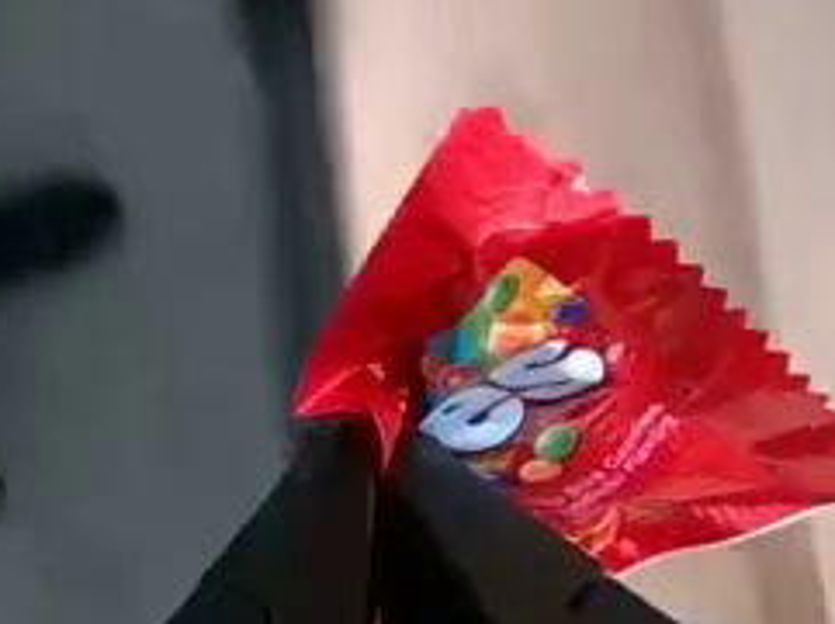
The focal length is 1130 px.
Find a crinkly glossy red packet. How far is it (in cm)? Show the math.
Position in the image: (528, 338)
Edges: (375, 248), (781, 519)
Apparent size = sqrt((781 - 375)**2 + (519 - 248)**2) = 488 px
Real size ~ 5.2 cm
Depth = focal length * real size / apparent size = 1130 * 5.2 / 488 = 12.0 cm
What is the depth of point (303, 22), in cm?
29.4
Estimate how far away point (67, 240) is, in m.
1.271
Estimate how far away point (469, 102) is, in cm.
27.8
